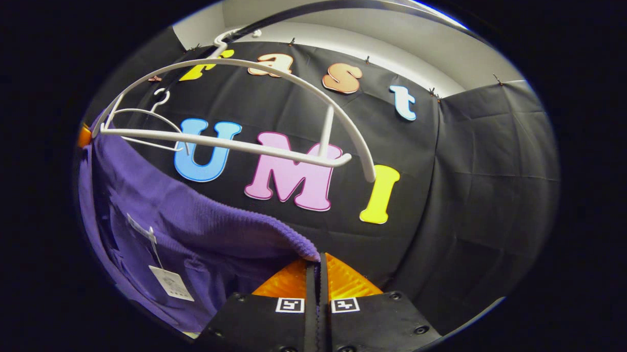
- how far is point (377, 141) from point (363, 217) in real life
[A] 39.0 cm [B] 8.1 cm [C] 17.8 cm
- A
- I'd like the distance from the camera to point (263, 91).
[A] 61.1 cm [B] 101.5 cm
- A
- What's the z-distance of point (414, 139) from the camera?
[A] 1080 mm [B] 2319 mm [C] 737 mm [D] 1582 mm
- C
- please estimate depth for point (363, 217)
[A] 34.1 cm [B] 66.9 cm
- B
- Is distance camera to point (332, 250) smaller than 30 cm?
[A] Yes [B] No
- B
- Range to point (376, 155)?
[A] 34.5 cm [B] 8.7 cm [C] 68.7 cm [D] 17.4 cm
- C
